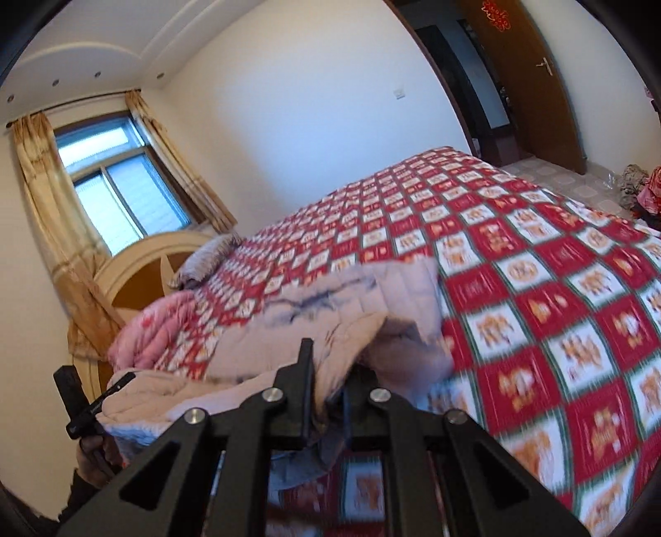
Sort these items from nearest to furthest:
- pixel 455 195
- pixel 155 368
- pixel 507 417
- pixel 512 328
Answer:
pixel 507 417, pixel 512 328, pixel 455 195, pixel 155 368

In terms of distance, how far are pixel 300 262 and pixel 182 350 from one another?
0.562 metres

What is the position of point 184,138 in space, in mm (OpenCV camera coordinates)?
(-1453, -1514, 2064)

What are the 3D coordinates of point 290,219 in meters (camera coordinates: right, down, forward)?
(-0.212, -0.415, 1.634)

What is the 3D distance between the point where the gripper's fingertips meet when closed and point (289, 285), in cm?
66.9

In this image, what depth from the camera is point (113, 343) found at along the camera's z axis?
1.003m

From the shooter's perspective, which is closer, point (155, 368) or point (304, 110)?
point (155, 368)

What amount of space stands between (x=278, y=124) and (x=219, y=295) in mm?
1846

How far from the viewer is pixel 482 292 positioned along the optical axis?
353 mm

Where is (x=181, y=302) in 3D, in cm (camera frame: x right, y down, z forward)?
(-70.4, 10.4, 112.2)

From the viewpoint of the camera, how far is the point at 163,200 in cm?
196.0

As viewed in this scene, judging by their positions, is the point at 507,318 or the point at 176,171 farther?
the point at 176,171

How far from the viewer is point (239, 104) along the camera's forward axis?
6.439ft

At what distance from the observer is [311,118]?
6.635 feet

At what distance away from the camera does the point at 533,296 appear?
281 millimetres

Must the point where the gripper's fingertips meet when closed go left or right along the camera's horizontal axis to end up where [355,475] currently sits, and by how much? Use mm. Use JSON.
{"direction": "right", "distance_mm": 38}

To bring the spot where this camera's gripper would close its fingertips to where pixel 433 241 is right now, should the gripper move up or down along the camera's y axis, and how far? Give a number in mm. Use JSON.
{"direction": "up", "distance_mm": 130}

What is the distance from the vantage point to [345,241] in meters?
0.819

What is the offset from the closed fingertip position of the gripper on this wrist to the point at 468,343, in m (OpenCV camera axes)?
(0.202, 0.050, 0.173)

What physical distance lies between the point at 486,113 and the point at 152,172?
4575 mm

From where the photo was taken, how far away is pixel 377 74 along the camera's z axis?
1.684 metres

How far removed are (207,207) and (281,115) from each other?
1.131 metres

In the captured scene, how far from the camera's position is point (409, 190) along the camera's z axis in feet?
2.977

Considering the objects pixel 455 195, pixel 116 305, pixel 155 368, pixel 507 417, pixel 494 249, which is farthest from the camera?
pixel 116 305

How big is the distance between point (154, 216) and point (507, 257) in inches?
92.50

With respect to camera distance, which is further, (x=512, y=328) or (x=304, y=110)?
(x=304, y=110)

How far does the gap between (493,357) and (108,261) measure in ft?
6.009
